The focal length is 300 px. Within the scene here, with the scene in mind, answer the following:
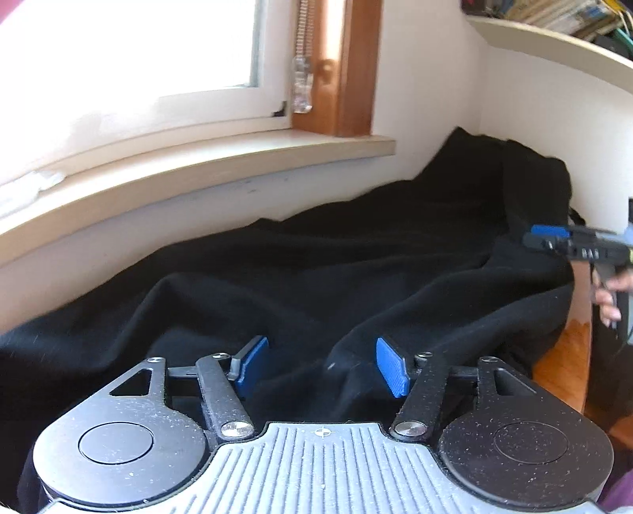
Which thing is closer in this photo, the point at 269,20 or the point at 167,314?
the point at 167,314

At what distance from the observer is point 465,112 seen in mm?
691

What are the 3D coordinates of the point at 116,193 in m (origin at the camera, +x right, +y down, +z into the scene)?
(-0.188, -0.065, 0.211)

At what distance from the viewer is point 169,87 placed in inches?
12.43

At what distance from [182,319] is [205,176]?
5.77 inches

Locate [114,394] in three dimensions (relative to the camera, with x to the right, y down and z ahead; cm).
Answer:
(-6.6, 4.0, 6.8)

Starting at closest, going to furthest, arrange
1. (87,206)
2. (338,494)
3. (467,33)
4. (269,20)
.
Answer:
(338,494)
(87,206)
(269,20)
(467,33)

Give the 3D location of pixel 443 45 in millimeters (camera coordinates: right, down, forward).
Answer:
(262, -497, 493)

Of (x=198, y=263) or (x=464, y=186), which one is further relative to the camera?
(x=464, y=186)

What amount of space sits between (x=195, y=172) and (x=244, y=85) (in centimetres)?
22.8

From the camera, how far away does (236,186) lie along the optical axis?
0.339 metres

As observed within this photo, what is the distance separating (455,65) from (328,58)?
1.380 feet

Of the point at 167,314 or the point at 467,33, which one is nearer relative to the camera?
the point at 167,314

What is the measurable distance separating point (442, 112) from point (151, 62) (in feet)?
2.041

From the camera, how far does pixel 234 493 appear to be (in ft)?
0.138

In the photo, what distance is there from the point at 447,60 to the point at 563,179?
0.392 meters

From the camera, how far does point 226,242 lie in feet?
0.962

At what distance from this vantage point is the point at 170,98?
31.2cm

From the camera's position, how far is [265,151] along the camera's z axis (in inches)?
12.29

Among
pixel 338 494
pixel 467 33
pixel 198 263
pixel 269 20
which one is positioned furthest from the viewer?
pixel 467 33

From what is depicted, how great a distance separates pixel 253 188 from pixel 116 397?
0.327 m

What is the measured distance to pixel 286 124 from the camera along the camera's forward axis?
459 mm

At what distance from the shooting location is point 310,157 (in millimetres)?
359
